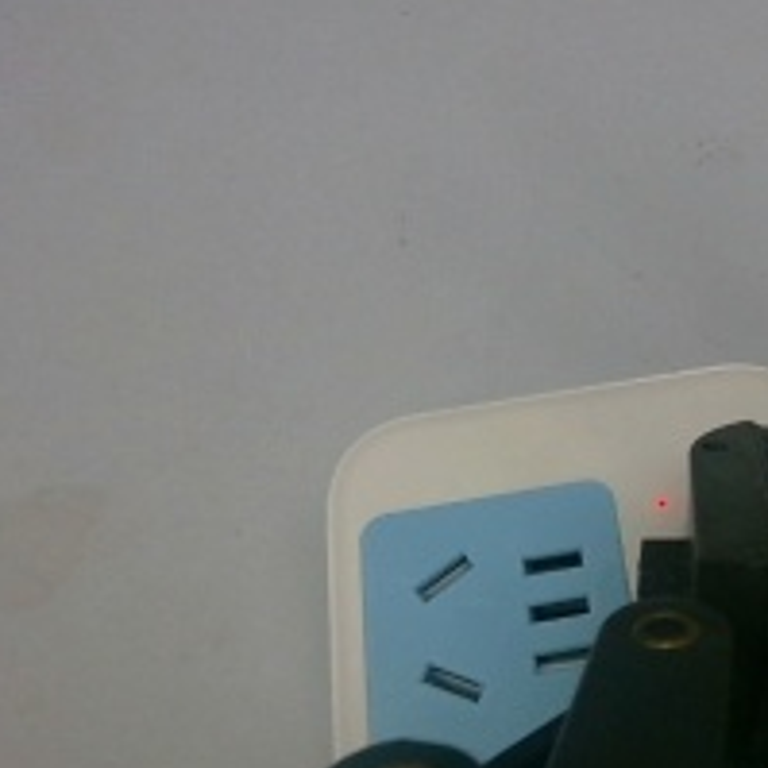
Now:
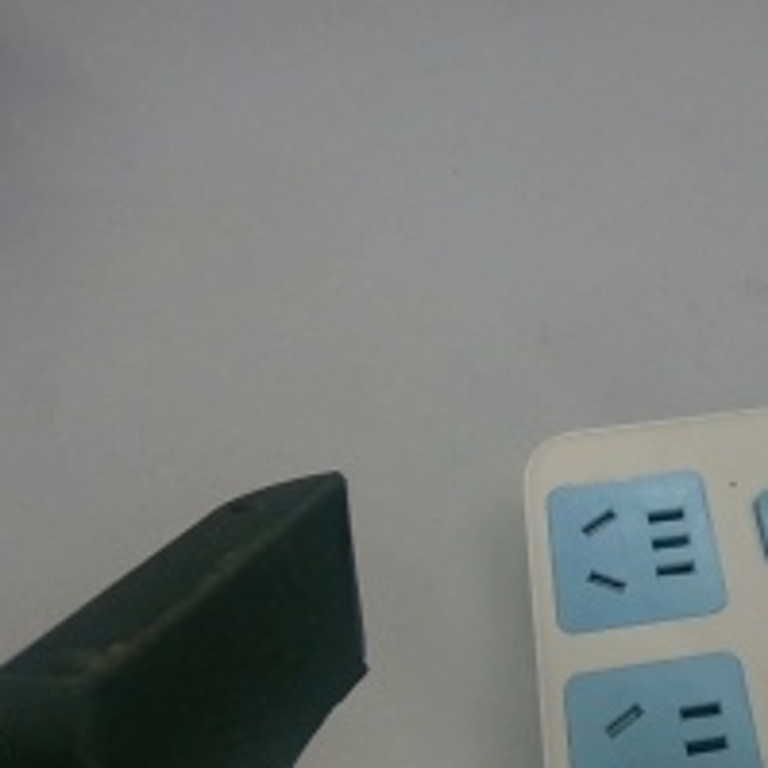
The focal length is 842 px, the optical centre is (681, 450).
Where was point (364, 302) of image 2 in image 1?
[141, 191]
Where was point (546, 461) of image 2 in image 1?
[363, 468]
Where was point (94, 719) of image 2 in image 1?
on the gripper
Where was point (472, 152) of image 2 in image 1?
out of view
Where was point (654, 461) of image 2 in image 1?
[535, 463]
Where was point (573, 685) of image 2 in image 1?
out of view
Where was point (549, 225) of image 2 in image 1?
[414, 63]
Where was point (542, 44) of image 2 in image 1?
out of view
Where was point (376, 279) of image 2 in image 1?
[159, 154]
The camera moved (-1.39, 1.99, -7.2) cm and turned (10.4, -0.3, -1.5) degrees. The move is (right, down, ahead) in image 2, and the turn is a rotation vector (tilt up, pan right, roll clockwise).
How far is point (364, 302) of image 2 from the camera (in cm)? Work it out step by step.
In image 1: (141, 191)
Lens distortion: small
Without the rotation = (141, 191) rotated by (-10.4, 0.3, 1.5) degrees = (173, 338)
Parallax in x = 173 - 364 = -191 px
Pixels from centre = 173 - 681 = -508 px
Depth = (focal length * move right - pixels from centre * move ahead) / parallax = (842 * (-1.39) - (-508) * (-7.2)) / (-191) = (-1170.38 - 3657.6) / (-191) = -4827.98 / (-191) = 25.3 cm
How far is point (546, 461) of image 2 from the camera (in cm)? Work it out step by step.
In image 1: (363, 468)
Lens distortion: small
Without the rotation = (363, 468) rotated by (-10.4, 0.3, 1.5) degrees = (359, 614)
Parallax in x = 359 - 546 = -187 px
Pixels from centre = 359 - 681 = -322 px
Depth = (focal length * move right - pixels from centre * move ahead) / parallax = (842 * (-1.39) - (-322) * (-7.2)) / (-187) = (-1170.38 - 2318.4) / (-187) = -3488.78 / (-187) = 18.7 cm
